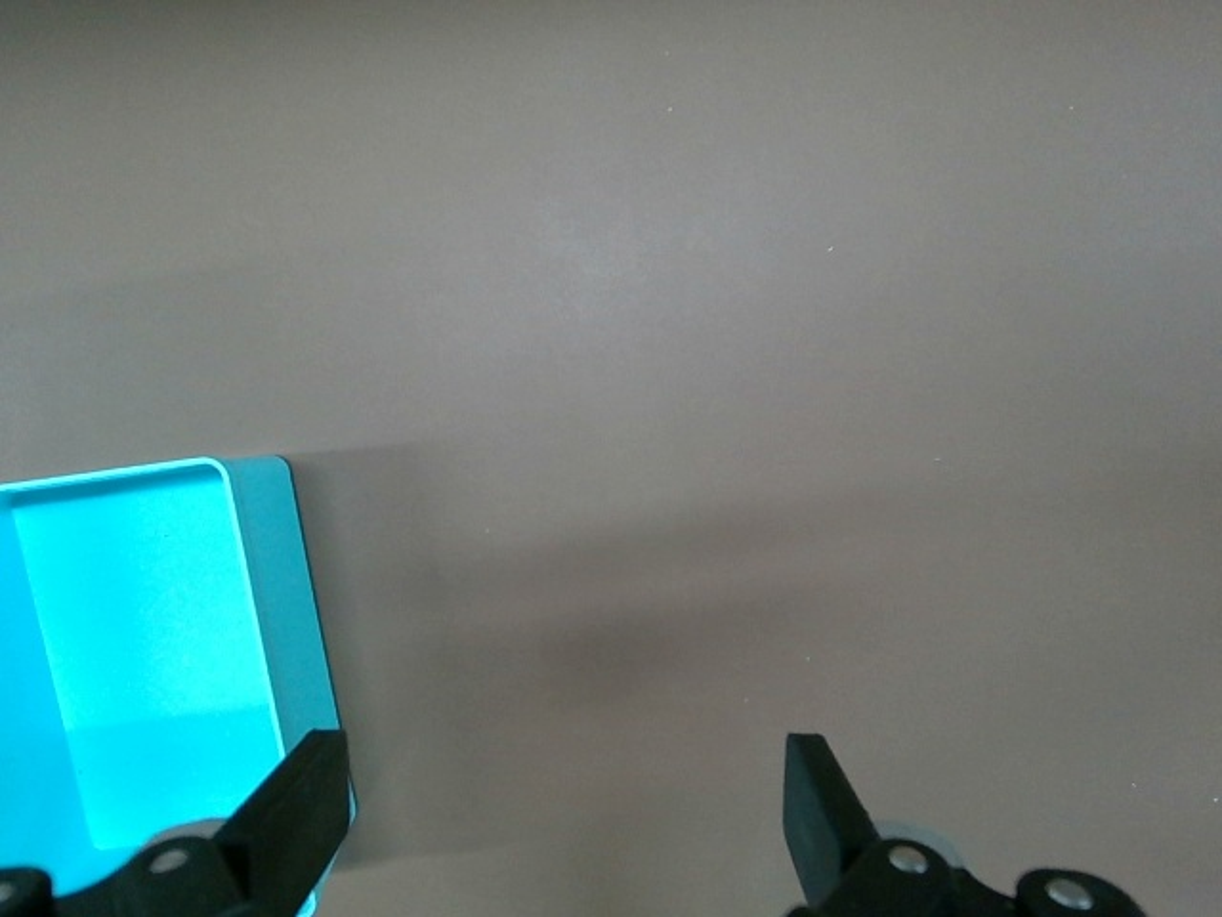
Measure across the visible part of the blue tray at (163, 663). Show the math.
Actual size ≈ 29.7 cm
Opposite edges: (124, 468), (173, 824)
Size in pixels = √((173 - 124)² + (824 - 468)²) = 359 px
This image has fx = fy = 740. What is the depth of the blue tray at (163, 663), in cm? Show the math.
Distance = focal length × actual size / size in pixels = 740 × 29.7 / 359 = 61.2 cm
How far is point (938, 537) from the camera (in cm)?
56.1
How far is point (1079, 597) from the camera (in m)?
0.565
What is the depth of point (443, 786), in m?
0.598
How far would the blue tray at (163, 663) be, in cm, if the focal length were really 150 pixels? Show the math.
Distance = focal length × actual size / size in pixels = 150 × 29.7 / 359 = 12.4 cm
